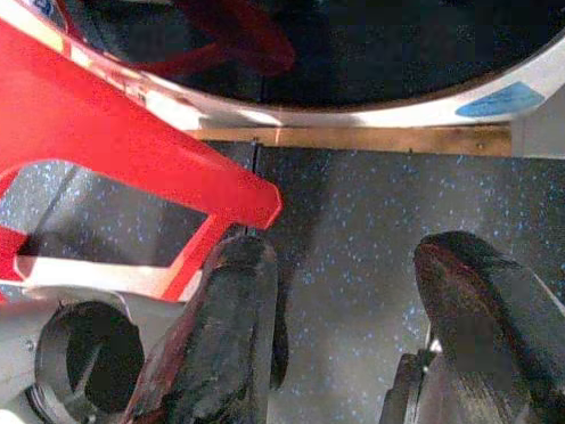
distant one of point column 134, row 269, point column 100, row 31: point column 134, row 269
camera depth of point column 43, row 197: 76 centimetres
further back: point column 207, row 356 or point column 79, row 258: point column 79, row 258
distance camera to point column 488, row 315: 7 centimetres
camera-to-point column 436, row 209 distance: 60 centimetres
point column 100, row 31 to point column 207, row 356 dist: 65 centimetres
